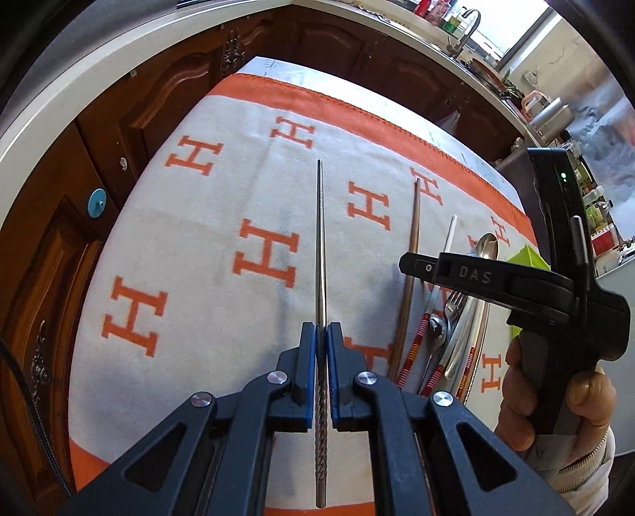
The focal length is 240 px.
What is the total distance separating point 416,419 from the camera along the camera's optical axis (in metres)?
0.064

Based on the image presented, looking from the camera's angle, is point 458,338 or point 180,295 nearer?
point 180,295

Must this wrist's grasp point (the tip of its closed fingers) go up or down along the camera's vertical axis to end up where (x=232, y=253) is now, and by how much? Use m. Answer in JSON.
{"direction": "up", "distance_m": 0.046}

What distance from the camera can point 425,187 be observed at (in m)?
0.275

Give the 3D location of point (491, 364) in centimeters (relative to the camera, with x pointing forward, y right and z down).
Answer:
(21.4, 20.2, 11.1)

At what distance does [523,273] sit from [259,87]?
0.342m

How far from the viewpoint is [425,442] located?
6.0 centimetres

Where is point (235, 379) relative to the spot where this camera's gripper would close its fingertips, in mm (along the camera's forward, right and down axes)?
(9, -52, 36)

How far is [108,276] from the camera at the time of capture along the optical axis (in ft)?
0.428

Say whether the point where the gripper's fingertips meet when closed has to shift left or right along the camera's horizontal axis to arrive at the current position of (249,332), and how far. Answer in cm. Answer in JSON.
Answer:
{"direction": "left", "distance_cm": 4.4}

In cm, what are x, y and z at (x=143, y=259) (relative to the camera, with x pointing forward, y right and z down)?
(14.5, -12.5, -0.6)

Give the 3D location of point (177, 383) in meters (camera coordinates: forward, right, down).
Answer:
(0.126, -0.089, 0.073)

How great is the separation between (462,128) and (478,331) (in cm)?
98.4

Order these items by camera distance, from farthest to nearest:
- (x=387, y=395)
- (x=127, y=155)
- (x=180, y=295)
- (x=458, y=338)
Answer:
1. (x=127, y=155)
2. (x=458, y=338)
3. (x=180, y=295)
4. (x=387, y=395)

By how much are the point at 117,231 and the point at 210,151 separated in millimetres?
111

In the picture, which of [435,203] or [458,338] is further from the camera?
[435,203]

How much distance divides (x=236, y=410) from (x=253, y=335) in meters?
0.091

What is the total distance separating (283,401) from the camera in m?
0.074

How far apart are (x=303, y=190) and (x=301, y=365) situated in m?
0.161

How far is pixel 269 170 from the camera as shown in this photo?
0.206m

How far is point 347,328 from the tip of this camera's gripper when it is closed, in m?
0.053

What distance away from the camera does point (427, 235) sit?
0.794 ft

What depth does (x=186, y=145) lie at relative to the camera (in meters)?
0.188

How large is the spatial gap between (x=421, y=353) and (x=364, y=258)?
98 mm

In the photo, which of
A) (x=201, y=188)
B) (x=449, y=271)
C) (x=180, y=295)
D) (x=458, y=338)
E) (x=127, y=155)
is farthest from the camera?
(x=127, y=155)

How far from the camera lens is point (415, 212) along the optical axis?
24.6 cm
